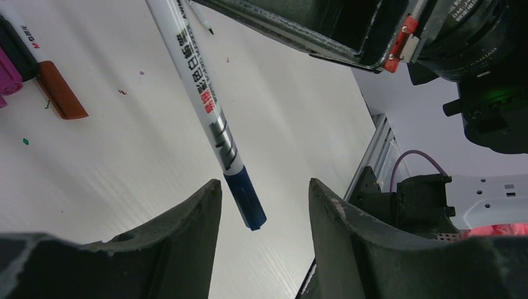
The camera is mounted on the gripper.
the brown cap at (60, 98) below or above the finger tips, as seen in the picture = above
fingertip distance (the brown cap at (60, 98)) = 6 inches
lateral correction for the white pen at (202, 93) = left
